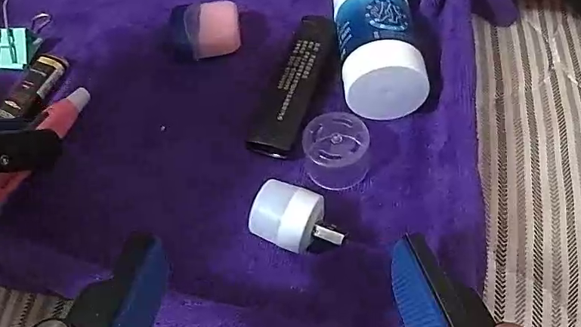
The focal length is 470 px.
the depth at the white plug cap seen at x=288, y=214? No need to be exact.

The white plug cap seen at x=288, y=214 sits 157 mm from the camera.

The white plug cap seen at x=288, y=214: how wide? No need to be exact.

The breadth of the white plug cap seen at x=288, y=214 is about 23 mm.

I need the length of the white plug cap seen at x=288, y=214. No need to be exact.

Judging from the image, the white plug cap seen at x=288, y=214 is about 34 mm long.

